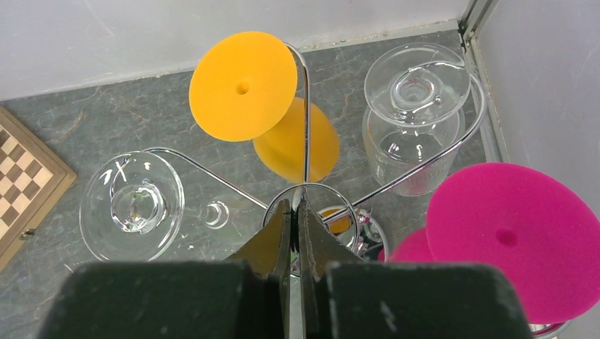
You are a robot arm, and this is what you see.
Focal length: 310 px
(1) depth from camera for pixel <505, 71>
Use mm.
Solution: 483 millimetres
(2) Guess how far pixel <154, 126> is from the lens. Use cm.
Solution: 60.2 centimetres
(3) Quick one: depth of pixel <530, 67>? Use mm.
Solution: 424 millimetres
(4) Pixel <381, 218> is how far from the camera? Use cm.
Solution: 48.6 centimetres
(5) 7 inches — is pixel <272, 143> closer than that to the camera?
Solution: No
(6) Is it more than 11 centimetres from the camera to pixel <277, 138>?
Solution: Yes
